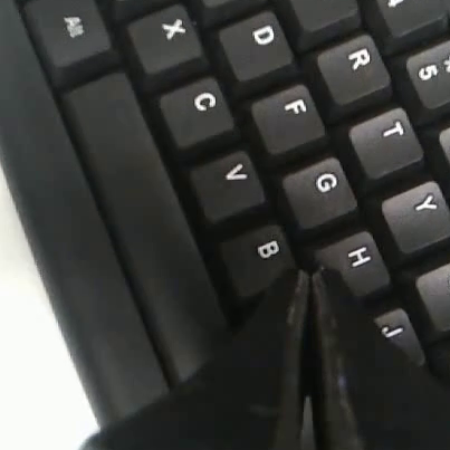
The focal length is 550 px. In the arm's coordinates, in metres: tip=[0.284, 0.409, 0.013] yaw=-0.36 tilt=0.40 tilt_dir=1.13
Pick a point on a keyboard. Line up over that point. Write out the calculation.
Keyboard: at (222, 114)
Where the gripper would land: (308, 334)
Gap right in the image ≈ -0.020 m
Gap up in the image ≈ 0.050 m
Image right, in the arm's axes = (cos(yaw), sin(yaw)) = (cos(-0.36), sin(-0.36)) = (0.936, -0.352)
Image up, in the arm's axes = (-sin(yaw), cos(yaw)) = (0.352, 0.936)
Move = gap right * image right + gap up * image up = -0.020 * (0.936, -0.352) + 0.050 * (0.352, 0.936) = (-0.001, 0.054) m
Goal = tip + move = (0.284, 0.409) + (-0.001, 0.054) = (0.283, 0.463) m
Length of the move = sqrt((-0.001)^2 + 0.054^2) = 0.054 m
Lined up before moving (within 0.02 m)? 0.054 >= 0.02, so no
